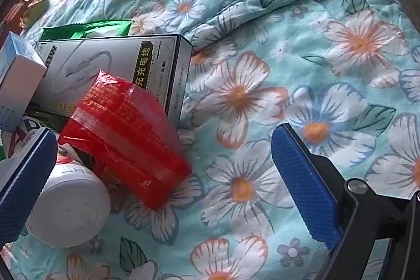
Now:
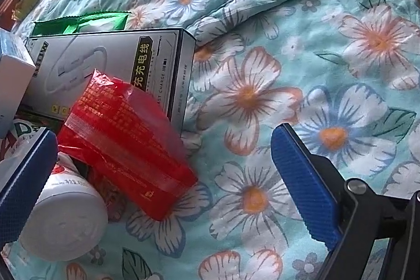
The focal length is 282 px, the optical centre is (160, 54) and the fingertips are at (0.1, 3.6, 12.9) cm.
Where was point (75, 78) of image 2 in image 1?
[81, 79]
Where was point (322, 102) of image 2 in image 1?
[306, 100]
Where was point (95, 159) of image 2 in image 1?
[98, 150]
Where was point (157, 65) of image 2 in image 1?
[157, 67]
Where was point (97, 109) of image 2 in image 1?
[102, 104]
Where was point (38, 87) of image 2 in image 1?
[46, 86]
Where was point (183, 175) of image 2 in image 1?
[178, 167]
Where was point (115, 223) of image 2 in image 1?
[115, 214]
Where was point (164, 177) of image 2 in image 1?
[161, 168]
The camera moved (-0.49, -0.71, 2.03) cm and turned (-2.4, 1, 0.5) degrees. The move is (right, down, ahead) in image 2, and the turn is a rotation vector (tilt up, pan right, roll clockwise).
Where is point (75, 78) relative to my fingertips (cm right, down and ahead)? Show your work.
Same point in image 1: (81, 79)
Lens distortion: small
Without the rotation = (81, 79) rotated by (2.4, -1, -0.5) degrees = (76, 68)
Parallax in y = 68 - 78 = -10 px
Pixels from centre = 68 - 54 = 14 px
Depth = (focal length × move down - pixels from centre × move ahead) / parallax = (282 × (-0.71) - 14 × 2.03) / (-10) = (-200.22 - 28.42) / (-10) = -228.64 / (-10) = 22.9 cm
Right of the camera ≈ -7.2 cm
Down from the camera ≈ 2.0 cm
From the fingertips = (right, down, depth) - fingertips = (-7.2, 2.0, 22.9) - (0.1, 3.6, 12.9) = (-7.3, -1.6, 10.0) cm
Between the fingers? no
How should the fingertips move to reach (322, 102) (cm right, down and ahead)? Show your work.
Same point in image 1: (306, 100)
Lens distortion: too large to triangulate
Depth ≈ 15.2 cm
Right of the camera ≈ 10.0 cm
Down from the camera ≈ 3.0 cm
From the fingertips = (right, down, depth) - fingertips = (10.0, 3.0, 15.2) - (0.1, 3.6, 12.9) = (9.9, -0.6, 2.3) cm
Between the fingers? no
